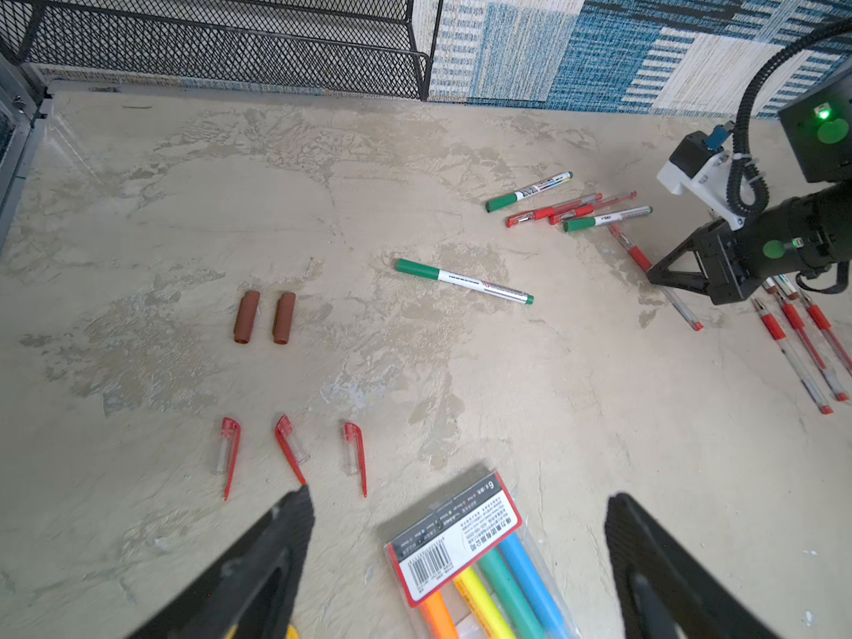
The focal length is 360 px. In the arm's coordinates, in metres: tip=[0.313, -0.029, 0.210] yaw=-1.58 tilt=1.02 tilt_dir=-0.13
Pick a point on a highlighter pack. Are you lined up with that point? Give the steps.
Highlighter pack: at (453, 553)
Where the gripper would land if lowered vertically: (404, 531)
Offset right in the image: about 0.034 m
Offset up in the image: about -0.013 m
Image right, in the arm's axes = (cos(yaw), sin(yaw)) = (cos(-1.58), sin(-1.58)) = (-0.009, -1.000)
Image up, in the arm's axes = (-sin(yaw), cos(yaw)) = (1.000, -0.009)
Move = offset right * image right + offset up * image up = 0.034 * (-0.009, -1.000) + (-0.013) * (1.000, -0.009) = (-0.013, -0.034) m
Goal = tip + move = (0.313, -0.029) + (-0.013, -0.034) = (0.300, -0.063) m
Length of the move = sqrt((-0.013)^2 + (-0.034)^2) = 0.036 m
Lined up (within 0.02 m)? 0.036 >= 0.02, so no
